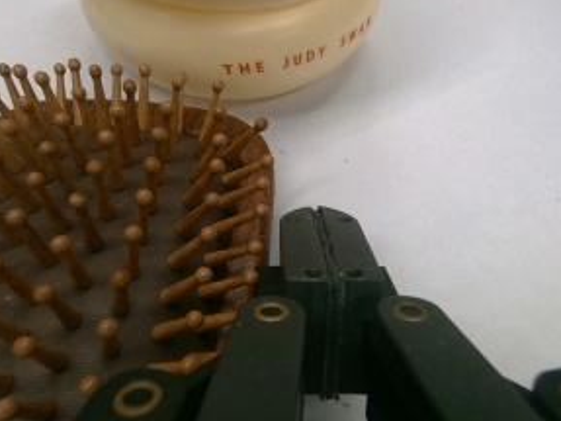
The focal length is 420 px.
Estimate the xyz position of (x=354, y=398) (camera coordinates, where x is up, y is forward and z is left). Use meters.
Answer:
(-0.042, 0.094, -0.017)

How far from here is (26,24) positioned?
16.5 centimetres

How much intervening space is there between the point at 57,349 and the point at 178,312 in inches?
0.93

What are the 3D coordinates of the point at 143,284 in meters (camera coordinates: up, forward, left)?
(-0.016, 0.087, 0.029)

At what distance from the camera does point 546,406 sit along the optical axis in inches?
2.05

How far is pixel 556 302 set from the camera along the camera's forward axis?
4.68 inches

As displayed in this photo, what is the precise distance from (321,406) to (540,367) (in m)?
0.060

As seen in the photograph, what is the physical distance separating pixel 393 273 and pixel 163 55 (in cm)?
9.4

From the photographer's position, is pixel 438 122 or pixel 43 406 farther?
pixel 438 122

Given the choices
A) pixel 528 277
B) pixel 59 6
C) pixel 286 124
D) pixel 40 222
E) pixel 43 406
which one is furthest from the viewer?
pixel 59 6

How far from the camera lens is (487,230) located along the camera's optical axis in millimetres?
130

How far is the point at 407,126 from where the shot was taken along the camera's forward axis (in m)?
0.149

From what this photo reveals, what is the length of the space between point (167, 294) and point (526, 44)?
0.175m

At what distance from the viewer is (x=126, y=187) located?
101mm

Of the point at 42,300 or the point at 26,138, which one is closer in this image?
the point at 42,300

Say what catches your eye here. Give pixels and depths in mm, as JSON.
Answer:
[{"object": "cream jar", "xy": [298, 65], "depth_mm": 131}]

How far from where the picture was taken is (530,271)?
0.123m

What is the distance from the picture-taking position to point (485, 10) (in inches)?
7.29
